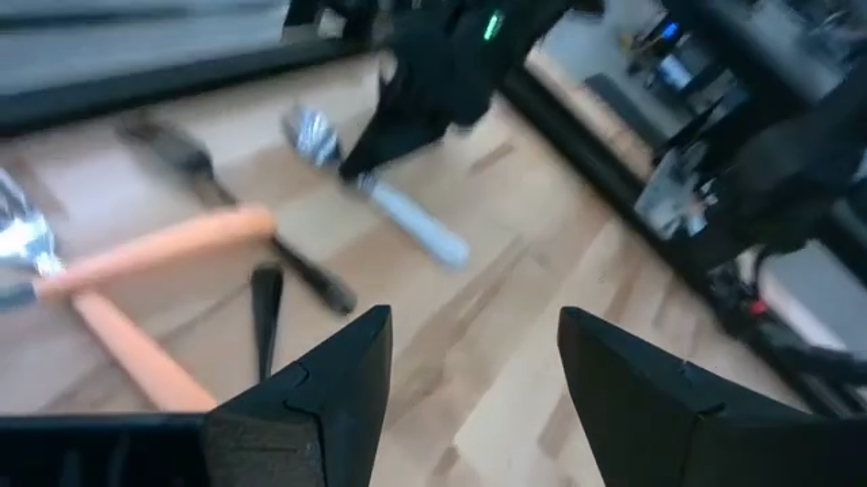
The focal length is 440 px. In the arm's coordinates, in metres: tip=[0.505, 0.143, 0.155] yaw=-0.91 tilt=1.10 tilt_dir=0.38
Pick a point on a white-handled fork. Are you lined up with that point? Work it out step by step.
White-handled fork: at (400, 214)
Where the gripper would land, going straight down: (311, 457)
Error right in the image ≈ 0.032 m
Error up in the image ≈ 0.169 m
Image right, in the arm's axes = (cos(yaw), sin(yaw)) = (cos(-0.91), sin(-0.91)) = (0.614, -0.790)
Image up, in the arm's axes = (-sin(yaw), cos(yaw)) = (0.790, 0.614)
Move = error right * image right + error up * image up = 0.032 * (0.614, -0.790) + 0.169 * (0.790, 0.614) = (0.153, 0.078) m
Target = tip + move = (0.505, 0.143) + (0.153, 0.078) = (0.658, 0.221) m
Length of the move = sqrt(0.153^2 + 0.078^2) = 0.172 m
Lined up (within 0.02 m)? 0.172 >= 0.02, so no
